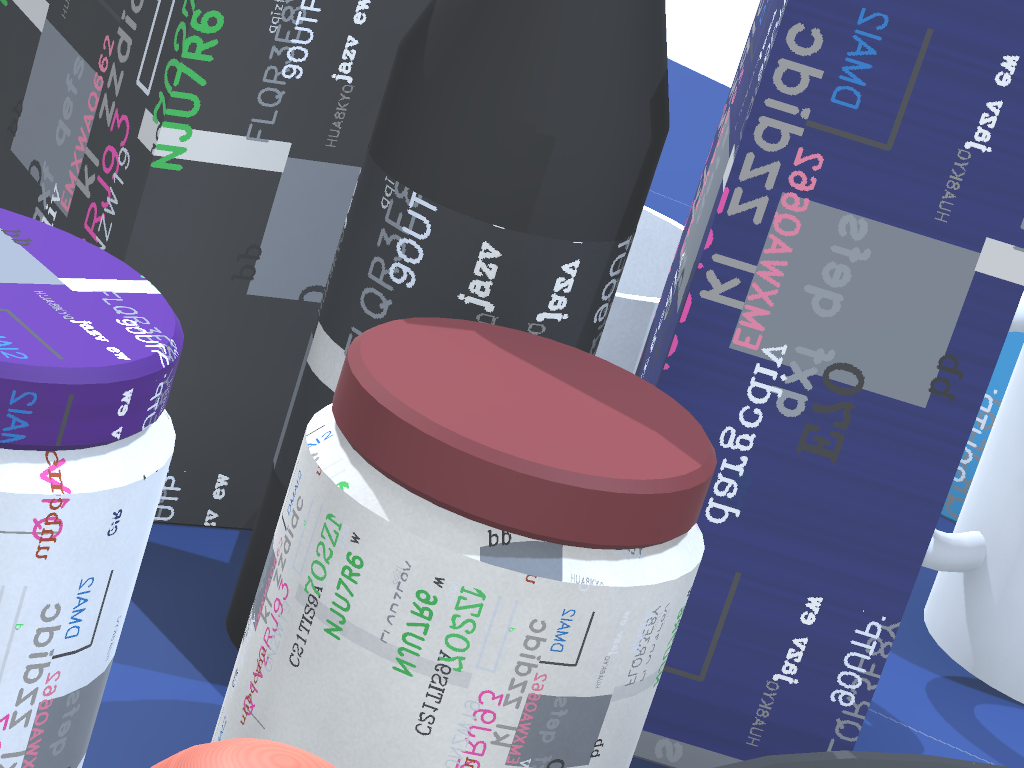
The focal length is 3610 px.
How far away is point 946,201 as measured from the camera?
757mm

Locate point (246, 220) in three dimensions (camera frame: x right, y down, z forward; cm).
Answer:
(-6.0, -3.7, 81.8)

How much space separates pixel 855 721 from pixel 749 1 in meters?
3.278

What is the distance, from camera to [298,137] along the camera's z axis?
0.814 meters

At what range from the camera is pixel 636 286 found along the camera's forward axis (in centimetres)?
91.2

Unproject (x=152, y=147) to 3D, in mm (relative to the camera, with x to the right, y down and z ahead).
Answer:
(-80, -52, 801)

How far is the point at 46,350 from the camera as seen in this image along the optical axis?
579mm

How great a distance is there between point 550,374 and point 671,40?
3.404 m

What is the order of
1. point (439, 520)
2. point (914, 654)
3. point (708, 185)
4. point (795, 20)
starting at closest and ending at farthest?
1. point (439, 520)
2. point (795, 20)
3. point (708, 185)
4. point (914, 654)

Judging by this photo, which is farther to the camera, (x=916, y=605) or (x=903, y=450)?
(x=916, y=605)

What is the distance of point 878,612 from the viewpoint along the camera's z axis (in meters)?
0.788

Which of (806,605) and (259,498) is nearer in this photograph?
(806,605)

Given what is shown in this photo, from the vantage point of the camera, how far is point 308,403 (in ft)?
2.543

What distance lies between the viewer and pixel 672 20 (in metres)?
4.092

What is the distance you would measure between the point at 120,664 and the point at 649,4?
179mm

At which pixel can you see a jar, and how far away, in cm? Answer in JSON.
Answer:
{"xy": [474, 558], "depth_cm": 67.3}

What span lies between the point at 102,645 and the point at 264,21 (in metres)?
0.226

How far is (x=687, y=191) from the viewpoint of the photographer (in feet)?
4.048
